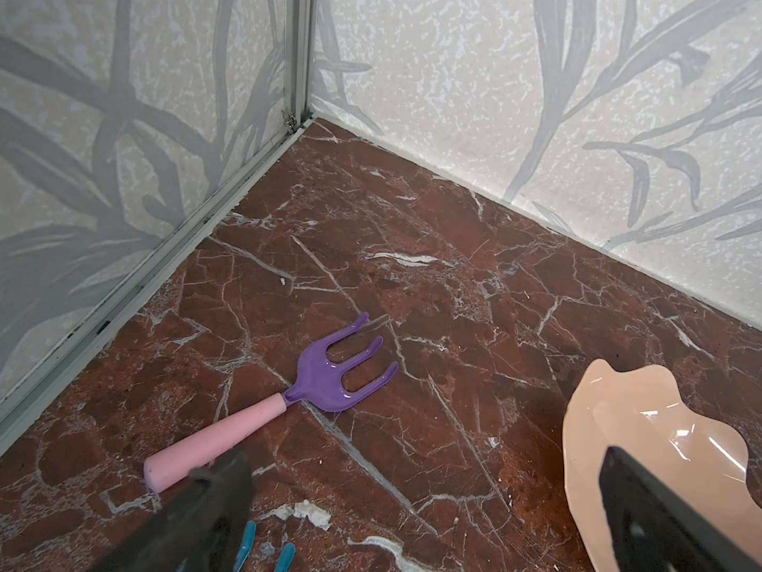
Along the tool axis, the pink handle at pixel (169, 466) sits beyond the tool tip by 11.2 cm.
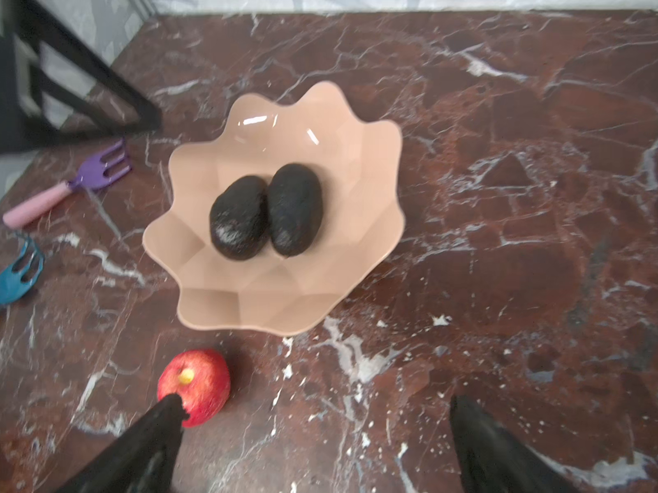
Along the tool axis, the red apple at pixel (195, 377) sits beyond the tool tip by 9.6 cm.
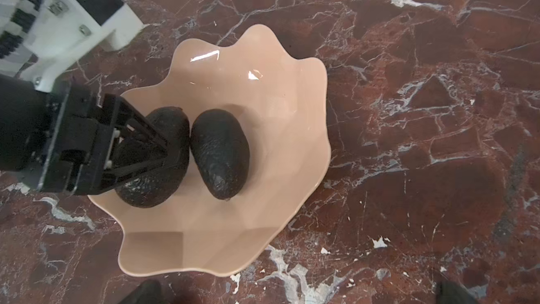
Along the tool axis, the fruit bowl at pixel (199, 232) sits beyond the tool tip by 13.7 cm.
